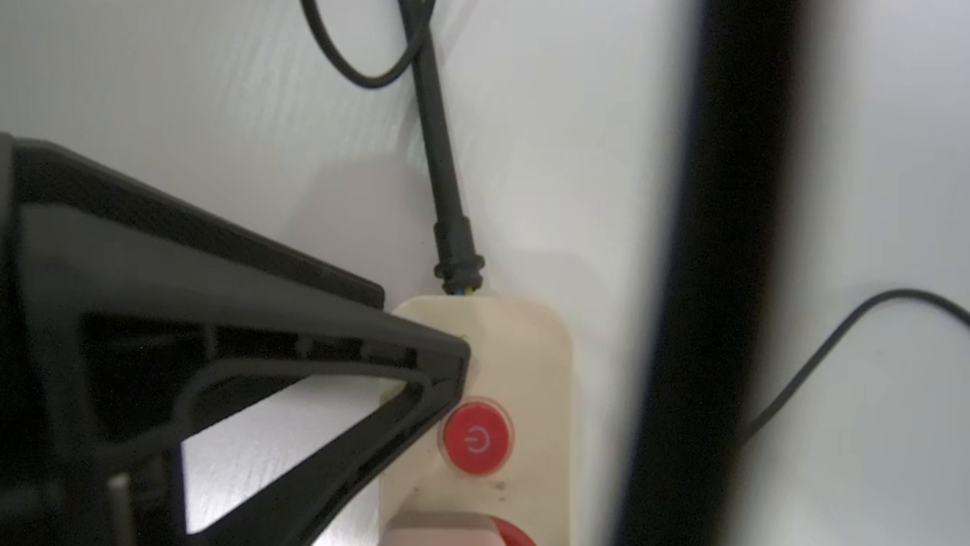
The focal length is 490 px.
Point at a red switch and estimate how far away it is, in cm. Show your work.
Pixel: (478, 425)
Endpoints: (442, 438), (511, 438)
Apparent span = 511 - 442 = 69 px
True span ≈ 1.5 cm
Depth = focal length · true span / apparent span = 490 · 1.5 / 69 = 10.7 cm
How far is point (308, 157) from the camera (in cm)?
13.1
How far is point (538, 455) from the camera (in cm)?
11.1
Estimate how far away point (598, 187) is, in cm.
13.5
